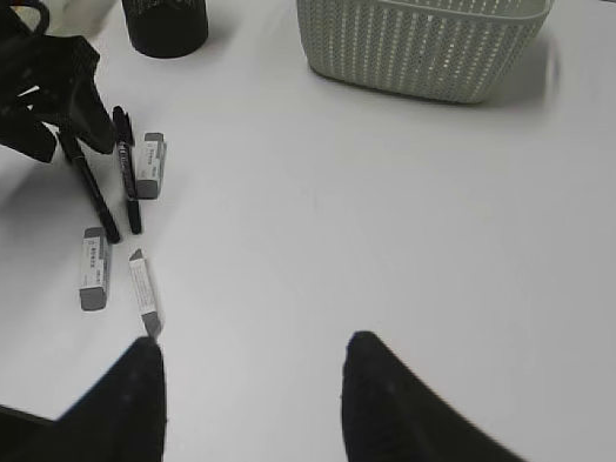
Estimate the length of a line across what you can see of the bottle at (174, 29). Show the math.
Actual span ~ 7.1 cm
Edge pixels: (128, 29), (207, 29)
Apparent span = 207 - 128 = 79 px
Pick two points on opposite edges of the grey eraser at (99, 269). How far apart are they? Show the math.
Actual span ~ 1.8 cm
Edge pixels: (81, 269), (109, 270)
Apparent span = sqrt((109 - 81)**2 + (270 - 269)**2) = 28 px
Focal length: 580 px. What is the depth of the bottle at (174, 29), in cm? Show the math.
Depth = focal length * actual span / apparent span = 580 * 7.1 / 79 = 52.1 cm
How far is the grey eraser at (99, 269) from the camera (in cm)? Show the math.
Depth = focal length * actual span / apparent span = 580 * 1.8 / 28 = 37.3 cm
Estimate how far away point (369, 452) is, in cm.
10.1
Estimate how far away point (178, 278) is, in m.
0.388
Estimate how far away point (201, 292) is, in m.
0.381
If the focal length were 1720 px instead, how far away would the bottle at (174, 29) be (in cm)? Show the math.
Depth = focal length * actual span / apparent span = 1720 * 7.1 / 79 = 154.6 cm
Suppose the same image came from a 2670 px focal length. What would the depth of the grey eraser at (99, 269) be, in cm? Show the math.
Depth = focal length * actual span / apparent span = 2670 * 1.8 / 28 = 171.6 cm
